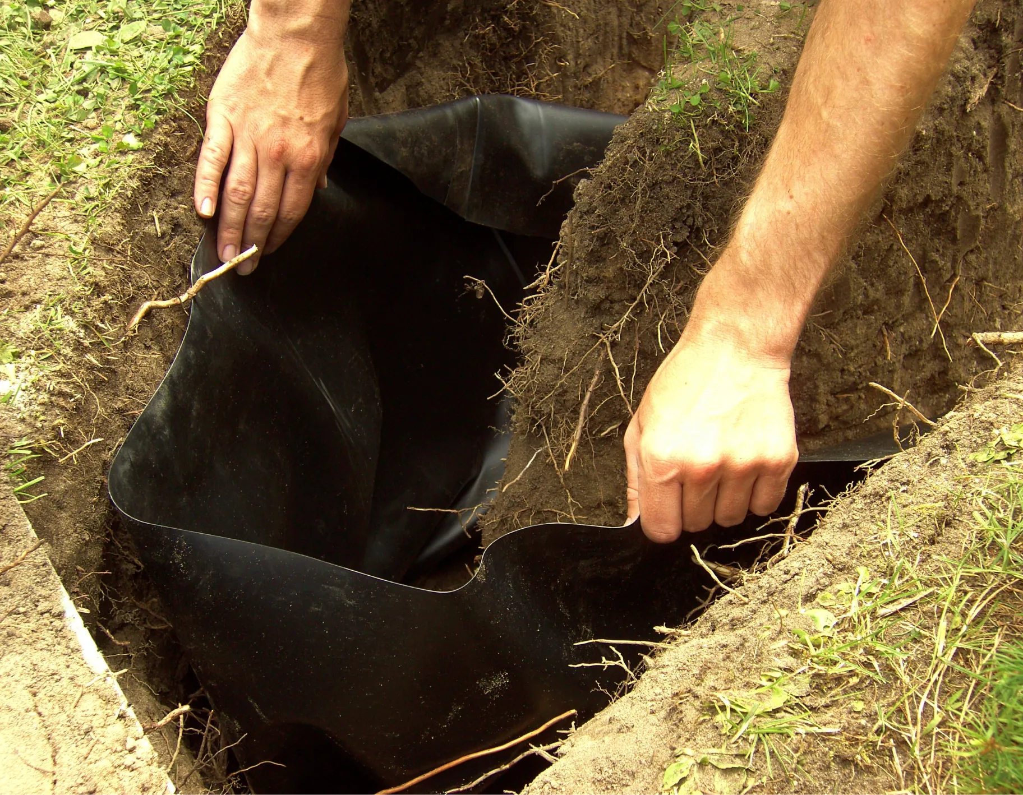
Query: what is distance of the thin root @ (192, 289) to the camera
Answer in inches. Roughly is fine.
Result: In this image, the depth of the thin root @ (192, 289) is roughly 23 inches.
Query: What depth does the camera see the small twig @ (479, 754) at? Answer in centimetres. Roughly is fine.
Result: Along the camera's viewing axis, the small twig @ (479, 754) is 56 centimetres out.
